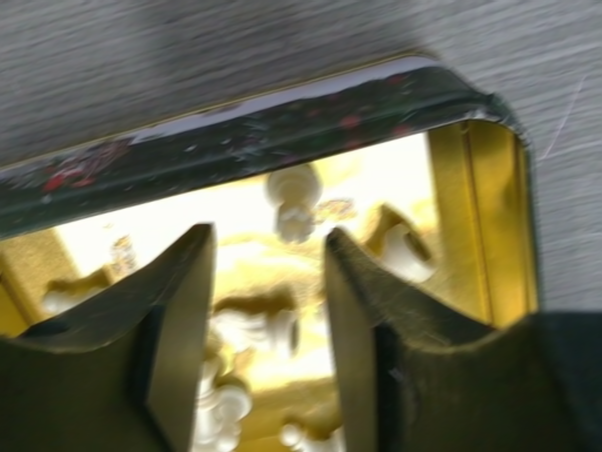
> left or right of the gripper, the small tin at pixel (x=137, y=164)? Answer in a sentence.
I'd say left.
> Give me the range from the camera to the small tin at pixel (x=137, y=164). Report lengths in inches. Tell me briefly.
Somewhere near 5 in.
